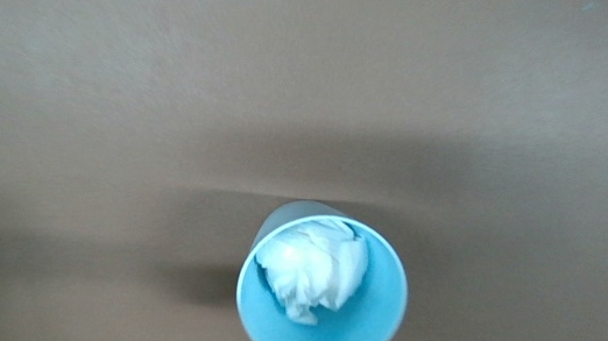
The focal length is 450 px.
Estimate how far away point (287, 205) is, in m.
0.277
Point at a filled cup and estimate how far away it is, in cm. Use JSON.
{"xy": [322, 285], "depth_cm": 24.8}
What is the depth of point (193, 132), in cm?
27.1
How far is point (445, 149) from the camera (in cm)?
27.1
